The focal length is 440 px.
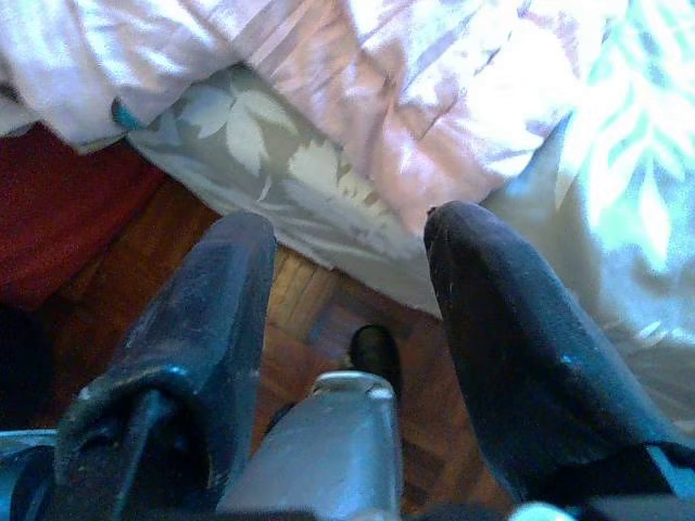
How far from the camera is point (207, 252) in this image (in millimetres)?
69

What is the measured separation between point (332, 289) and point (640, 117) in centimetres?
48.0

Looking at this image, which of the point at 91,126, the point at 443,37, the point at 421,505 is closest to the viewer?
the point at 443,37

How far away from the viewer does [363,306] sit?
0.64m

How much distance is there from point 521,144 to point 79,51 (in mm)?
224

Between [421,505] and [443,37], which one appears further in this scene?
[421,505]

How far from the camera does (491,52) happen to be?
0.20 meters

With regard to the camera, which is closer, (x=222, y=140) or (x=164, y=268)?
(x=222, y=140)

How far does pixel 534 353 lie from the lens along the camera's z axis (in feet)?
0.19

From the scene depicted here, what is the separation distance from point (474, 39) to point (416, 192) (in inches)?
2.97

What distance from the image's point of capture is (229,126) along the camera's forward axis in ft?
0.87

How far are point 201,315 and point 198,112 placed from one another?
0.24 m

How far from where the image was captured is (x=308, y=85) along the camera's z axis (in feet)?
0.74

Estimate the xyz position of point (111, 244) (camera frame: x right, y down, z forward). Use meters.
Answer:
(-0.371, -0.017, 0.676)

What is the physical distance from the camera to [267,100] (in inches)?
9.73

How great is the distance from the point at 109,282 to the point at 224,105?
529mm

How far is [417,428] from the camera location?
623 millimetres

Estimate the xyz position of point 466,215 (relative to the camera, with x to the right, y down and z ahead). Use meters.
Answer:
(0.024, -0.008, 0.085)

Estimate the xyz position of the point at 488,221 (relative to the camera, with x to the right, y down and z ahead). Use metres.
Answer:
(0.026, -0.006, 0.080)

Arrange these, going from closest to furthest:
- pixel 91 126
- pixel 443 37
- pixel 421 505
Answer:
pixel 443 37 → pixel 91 126 → pixel 421 505

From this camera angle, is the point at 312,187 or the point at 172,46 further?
the point at 312,187

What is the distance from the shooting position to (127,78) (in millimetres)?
224

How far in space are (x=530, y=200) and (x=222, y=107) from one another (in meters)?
0.18
